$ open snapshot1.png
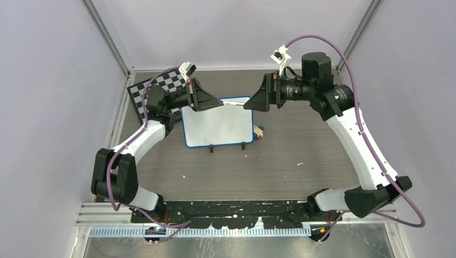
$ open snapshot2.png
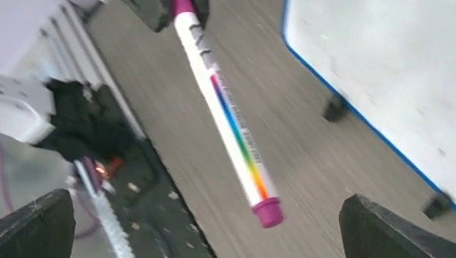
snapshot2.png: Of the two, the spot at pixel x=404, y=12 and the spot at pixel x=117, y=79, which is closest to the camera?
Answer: spot at pixel x=404, y=12
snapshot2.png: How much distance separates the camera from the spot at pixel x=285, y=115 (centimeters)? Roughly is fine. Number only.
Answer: 55
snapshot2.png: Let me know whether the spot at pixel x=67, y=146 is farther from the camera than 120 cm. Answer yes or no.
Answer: No
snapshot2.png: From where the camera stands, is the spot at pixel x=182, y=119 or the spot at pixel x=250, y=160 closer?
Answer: spot at pixel x=250, y=160
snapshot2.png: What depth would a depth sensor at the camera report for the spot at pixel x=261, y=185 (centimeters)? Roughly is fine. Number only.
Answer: 16
